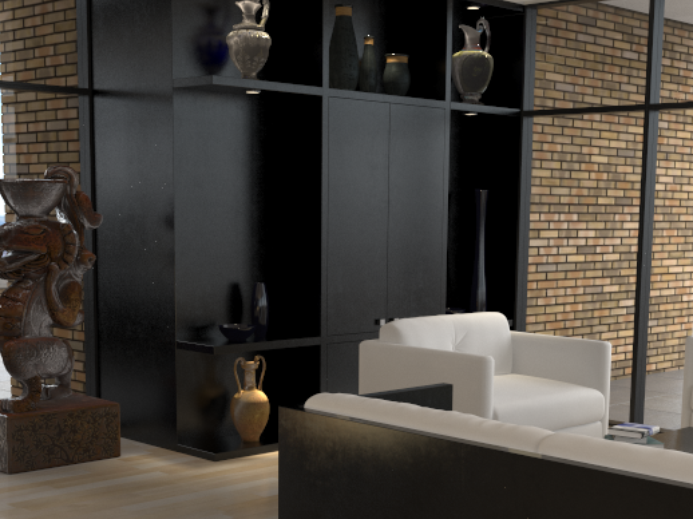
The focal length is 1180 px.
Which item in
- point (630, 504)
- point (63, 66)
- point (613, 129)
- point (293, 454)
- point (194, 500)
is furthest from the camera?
point (613, 129)

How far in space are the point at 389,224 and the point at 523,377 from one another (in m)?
1.62

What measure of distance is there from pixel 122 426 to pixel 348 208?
187 centimetres

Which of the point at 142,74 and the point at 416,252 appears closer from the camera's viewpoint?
the point at 142,74

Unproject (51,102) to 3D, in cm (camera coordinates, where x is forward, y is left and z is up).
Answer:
(704, 170, 89)

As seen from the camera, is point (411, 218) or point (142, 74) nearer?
point (142, 74)

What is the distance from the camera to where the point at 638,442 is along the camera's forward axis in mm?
4801

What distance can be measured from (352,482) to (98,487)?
101 inches

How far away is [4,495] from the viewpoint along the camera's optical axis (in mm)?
5633

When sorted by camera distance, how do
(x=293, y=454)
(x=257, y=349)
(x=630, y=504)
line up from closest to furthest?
(x=630, y=504), (x=293, y=454), (x=257, y=349)

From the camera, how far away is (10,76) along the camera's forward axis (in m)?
6.86

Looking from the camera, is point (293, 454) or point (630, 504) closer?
point (630, 504)

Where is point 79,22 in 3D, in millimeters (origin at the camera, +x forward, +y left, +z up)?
(7157, 1549, 1366)

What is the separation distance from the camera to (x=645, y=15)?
293 inches

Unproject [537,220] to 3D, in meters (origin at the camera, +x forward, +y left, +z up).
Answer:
(8.06, -1.30, 0.27)

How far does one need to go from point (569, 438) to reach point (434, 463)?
1.40 ft

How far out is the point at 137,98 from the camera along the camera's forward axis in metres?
6.82

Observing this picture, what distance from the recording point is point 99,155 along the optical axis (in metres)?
7.12

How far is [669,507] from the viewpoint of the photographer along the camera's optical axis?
9.13 feet

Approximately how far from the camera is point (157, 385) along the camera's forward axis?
6.78m

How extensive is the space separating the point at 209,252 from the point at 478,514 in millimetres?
3797

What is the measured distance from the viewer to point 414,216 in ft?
24.3

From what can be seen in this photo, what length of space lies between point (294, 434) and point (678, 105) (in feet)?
14.2
